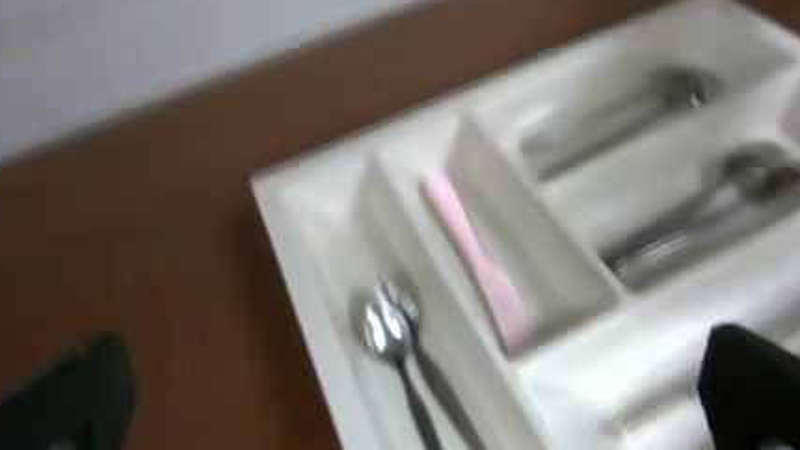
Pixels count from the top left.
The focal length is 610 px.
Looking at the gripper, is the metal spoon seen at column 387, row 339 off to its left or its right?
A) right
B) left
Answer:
B
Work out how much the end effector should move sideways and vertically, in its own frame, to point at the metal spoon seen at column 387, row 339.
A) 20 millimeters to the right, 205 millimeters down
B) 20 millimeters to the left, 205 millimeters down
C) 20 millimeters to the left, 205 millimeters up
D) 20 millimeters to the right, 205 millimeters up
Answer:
B
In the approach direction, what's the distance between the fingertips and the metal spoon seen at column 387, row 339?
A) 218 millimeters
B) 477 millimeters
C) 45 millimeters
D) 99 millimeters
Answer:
A
